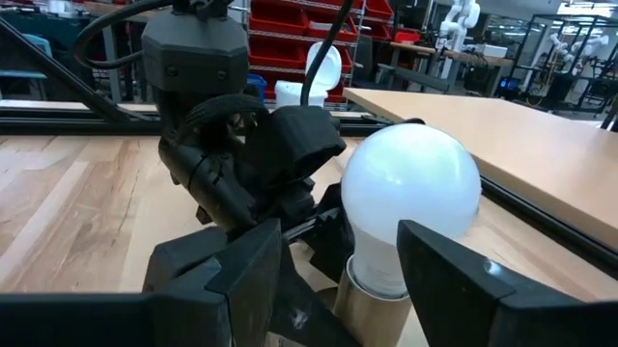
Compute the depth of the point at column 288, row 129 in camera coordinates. I'd say 0.177m.
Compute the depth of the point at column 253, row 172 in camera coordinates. I'd say 0.192m.
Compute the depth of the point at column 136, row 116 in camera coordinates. I'd say 0.478m.
